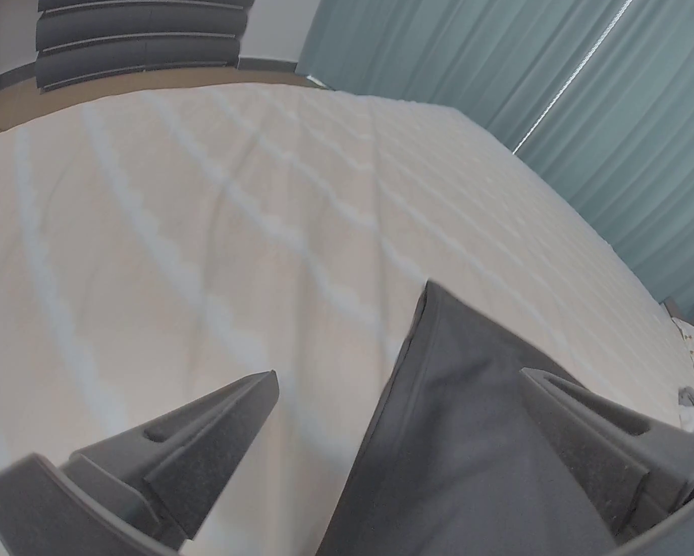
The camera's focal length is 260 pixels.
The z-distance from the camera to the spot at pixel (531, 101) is 905 mm.
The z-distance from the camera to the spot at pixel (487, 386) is 164 mm.
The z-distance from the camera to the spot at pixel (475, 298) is 230 mm.
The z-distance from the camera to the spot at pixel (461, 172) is 424 mm.
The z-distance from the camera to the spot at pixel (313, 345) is 156 mm.
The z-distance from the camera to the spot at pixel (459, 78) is 1086 mm.
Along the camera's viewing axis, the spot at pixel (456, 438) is 137 mm out.
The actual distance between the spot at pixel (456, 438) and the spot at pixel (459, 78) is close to 1599 mm.
